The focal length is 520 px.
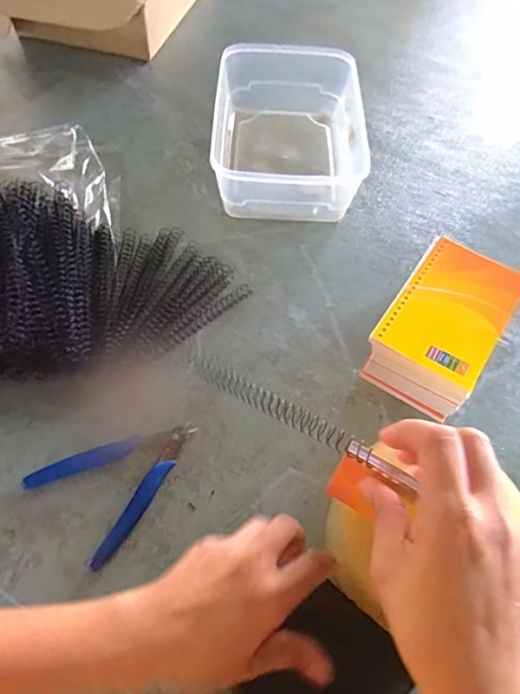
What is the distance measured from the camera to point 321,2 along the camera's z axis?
0.868 metres

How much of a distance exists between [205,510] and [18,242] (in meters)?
0.259

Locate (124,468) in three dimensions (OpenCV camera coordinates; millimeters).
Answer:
(-105, 95, 402)

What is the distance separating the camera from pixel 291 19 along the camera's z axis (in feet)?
2.732

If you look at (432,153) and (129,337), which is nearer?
(129,337)

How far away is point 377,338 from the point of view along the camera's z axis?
39.3 centimetres

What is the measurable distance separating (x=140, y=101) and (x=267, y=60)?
17.2 cm

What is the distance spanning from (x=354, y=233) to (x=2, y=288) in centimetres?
34.8

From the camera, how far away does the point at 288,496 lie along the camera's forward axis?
0.396 m

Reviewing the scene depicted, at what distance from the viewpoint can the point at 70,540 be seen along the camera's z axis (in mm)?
377

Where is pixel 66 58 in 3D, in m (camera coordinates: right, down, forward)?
(-0.270, -0.402, 0.721)

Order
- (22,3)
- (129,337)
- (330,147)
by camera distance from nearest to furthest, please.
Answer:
(129,337), (330,147), (22,3)

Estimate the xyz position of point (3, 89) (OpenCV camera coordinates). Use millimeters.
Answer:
(-337, -338, 679)

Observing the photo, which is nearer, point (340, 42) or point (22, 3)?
point (22, 3)

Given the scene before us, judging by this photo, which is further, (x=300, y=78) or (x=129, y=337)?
(x=300, y=78)

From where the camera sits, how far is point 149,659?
25.8 cm

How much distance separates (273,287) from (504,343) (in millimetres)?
225

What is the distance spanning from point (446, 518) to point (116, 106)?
2.126ft

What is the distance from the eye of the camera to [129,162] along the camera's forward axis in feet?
1.979

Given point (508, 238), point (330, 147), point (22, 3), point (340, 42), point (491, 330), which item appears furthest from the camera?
point (340, 42)

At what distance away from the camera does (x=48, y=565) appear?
36.9cm

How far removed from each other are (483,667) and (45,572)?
29.1 cm

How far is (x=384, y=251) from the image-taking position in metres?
0.544
